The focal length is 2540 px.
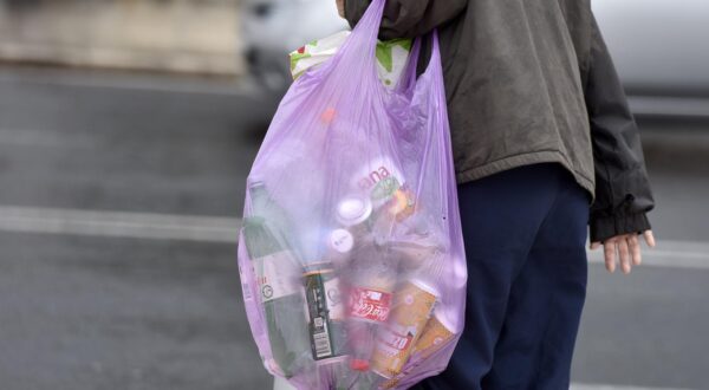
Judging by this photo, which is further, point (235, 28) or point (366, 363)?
point (235, 28)

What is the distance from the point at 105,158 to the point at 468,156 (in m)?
12.9

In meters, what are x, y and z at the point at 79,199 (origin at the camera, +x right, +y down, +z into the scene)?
(-1.60, 0.02, 14.80)

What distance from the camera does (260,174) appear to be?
470 cm

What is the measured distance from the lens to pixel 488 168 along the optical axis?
4707 mm

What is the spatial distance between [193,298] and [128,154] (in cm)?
700

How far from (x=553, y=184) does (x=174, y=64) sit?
2186cm

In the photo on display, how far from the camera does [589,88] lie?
5.34m

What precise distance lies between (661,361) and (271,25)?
34.1 ft

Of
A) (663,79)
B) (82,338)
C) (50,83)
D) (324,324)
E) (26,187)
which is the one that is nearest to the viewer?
(324,324)

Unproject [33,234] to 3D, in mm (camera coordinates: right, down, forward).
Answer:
(-1653, 204, 13078)

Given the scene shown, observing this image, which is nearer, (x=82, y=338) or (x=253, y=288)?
(x=253, y=288)

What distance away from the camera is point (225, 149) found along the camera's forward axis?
18.6 metres

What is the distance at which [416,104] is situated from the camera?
4.82 metres

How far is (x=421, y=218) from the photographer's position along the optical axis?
4.66 meters

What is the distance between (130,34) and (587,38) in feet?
71.6

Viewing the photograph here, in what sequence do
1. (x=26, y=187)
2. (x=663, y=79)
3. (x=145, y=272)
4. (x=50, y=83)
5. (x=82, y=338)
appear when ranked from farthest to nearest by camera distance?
(x=50, y=83) → (x=663, y=79) → (x=26, y=187) → (x=145, y=272) → (x=82, y=338)

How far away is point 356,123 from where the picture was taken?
4.73 meters

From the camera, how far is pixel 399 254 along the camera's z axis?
4629 mm

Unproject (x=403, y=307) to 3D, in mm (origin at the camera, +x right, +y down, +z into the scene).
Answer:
(90, 206, 4637)

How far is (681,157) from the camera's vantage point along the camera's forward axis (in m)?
19.4

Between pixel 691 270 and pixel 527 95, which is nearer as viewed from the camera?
pixel 527 95

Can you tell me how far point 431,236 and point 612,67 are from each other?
86 cm
